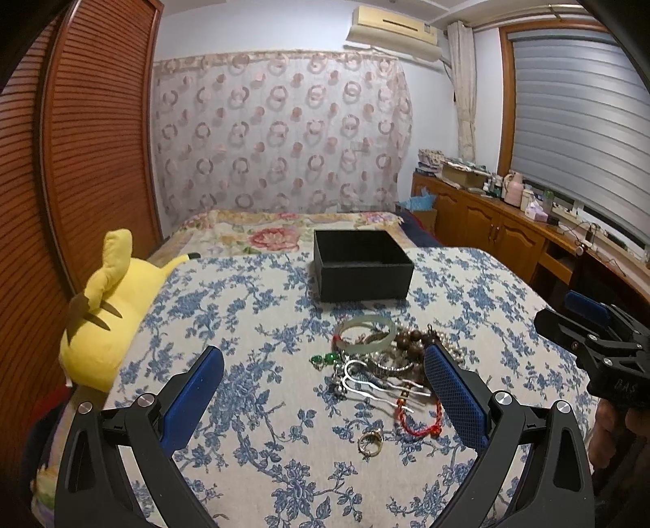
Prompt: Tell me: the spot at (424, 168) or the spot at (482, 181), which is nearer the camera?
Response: the spot at (482, 181)

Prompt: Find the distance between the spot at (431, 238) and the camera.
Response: ~1.29 m

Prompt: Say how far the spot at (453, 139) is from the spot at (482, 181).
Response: ~0.78 m

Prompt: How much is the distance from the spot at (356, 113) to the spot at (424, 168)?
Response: ~0.82 m

